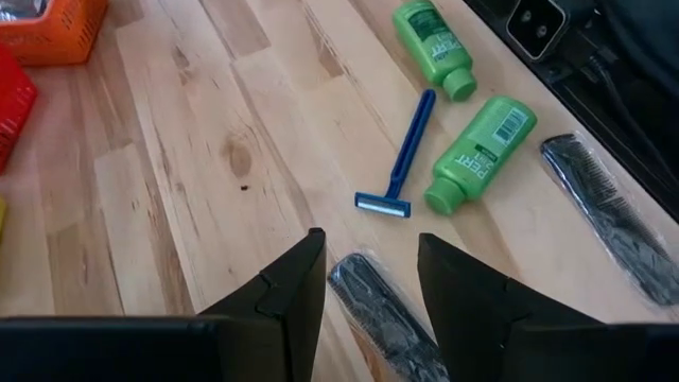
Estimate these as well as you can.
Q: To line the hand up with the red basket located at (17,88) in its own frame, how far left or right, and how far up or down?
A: left 29.5 centimeters / up 4.1 centimeters
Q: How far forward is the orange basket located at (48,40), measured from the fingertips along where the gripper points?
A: ~23.1 centimeters
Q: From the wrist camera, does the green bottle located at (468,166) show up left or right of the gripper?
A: right
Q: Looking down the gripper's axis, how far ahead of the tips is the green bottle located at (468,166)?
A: ~13.2 centimeters
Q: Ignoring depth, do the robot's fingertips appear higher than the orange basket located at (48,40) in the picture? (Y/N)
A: N
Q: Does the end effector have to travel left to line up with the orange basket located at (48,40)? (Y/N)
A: Y
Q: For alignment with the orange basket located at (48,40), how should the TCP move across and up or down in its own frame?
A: left 26.9 centimeters / up 8.1 centimeters
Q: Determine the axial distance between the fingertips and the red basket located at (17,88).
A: ~21.5 centimeters
